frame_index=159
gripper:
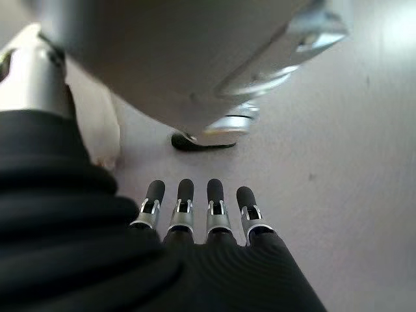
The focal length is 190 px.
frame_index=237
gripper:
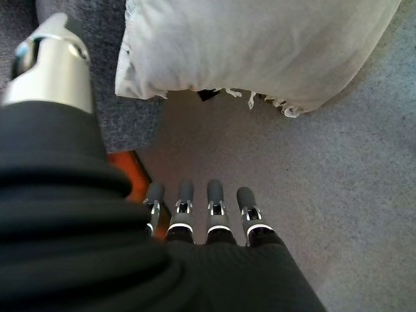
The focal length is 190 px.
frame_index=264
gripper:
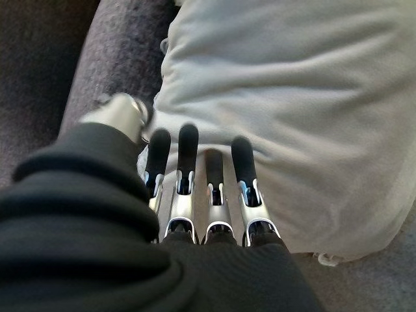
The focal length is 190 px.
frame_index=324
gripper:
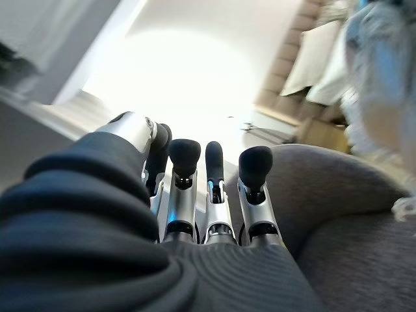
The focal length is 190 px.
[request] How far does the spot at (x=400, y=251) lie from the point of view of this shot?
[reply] About 31.0 centimetres.
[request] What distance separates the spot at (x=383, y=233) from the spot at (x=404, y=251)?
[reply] About 5.6 centimetres.
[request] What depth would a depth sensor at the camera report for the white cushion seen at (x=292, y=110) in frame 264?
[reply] About 13.7 centimetres.
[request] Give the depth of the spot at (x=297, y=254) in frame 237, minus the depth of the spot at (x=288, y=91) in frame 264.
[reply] 27.8 centimetres.
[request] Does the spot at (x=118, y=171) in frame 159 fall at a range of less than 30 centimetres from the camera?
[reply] No.
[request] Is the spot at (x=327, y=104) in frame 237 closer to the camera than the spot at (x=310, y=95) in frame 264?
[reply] No.
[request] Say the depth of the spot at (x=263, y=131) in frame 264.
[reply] About 14.0 centimetres.
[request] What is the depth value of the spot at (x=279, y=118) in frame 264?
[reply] About 13.9 centimetres.
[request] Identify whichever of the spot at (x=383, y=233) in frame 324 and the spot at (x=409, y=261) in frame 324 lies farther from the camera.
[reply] The spot at (x=383, y=233) in frame 324.
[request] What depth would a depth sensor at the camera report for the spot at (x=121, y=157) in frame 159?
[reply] About 54.0 centimetres.
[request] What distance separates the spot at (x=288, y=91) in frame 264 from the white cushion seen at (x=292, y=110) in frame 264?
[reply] About 1.4 centimetres.
